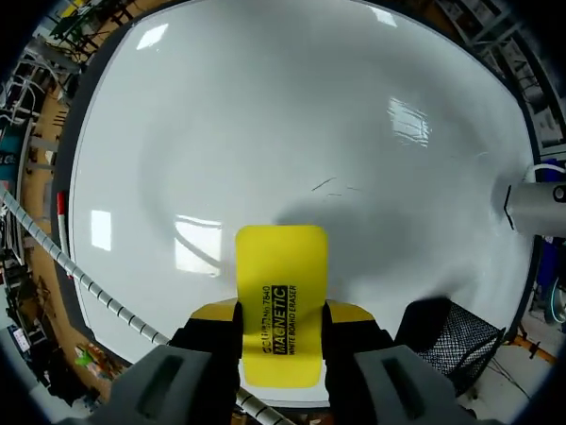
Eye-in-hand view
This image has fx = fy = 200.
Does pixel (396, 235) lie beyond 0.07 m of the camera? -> Yes
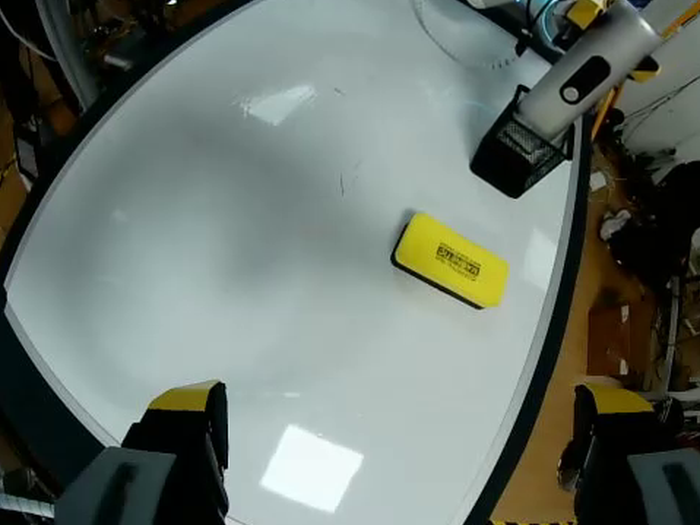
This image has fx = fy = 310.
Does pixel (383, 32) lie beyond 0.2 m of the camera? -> Yes
